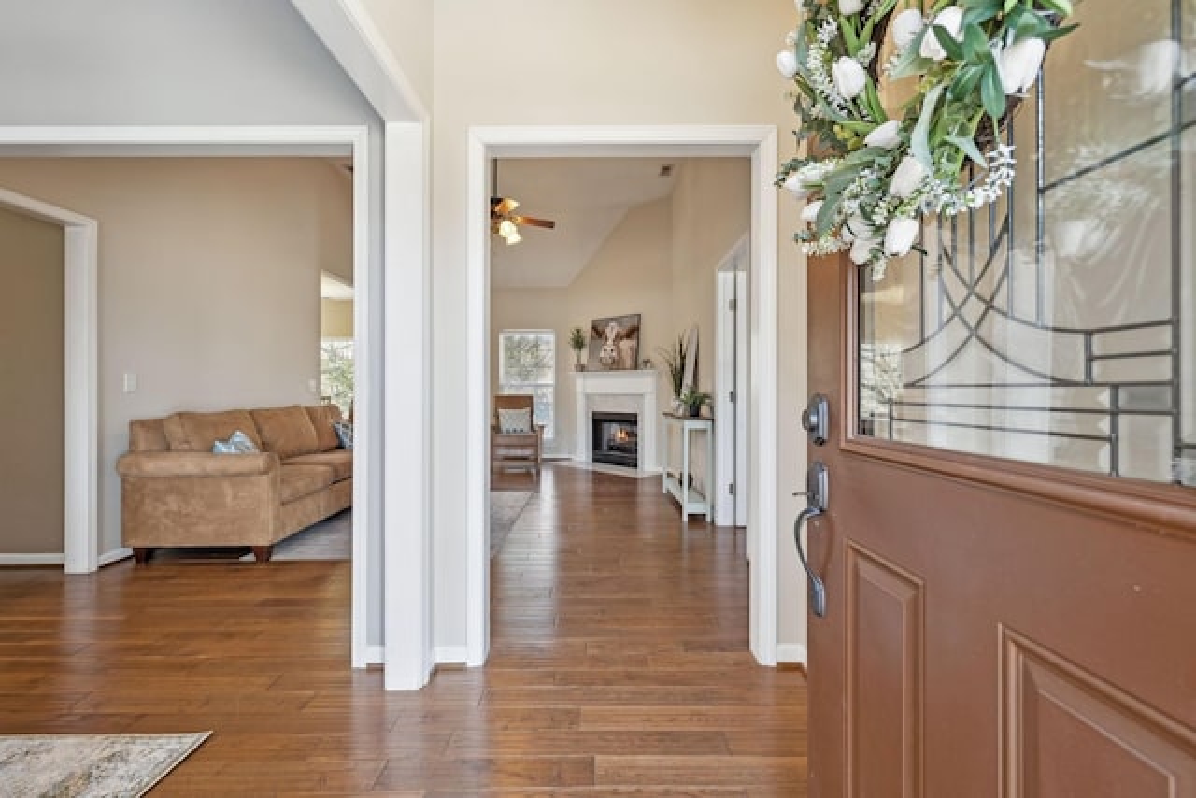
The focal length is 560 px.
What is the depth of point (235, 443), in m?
3.92
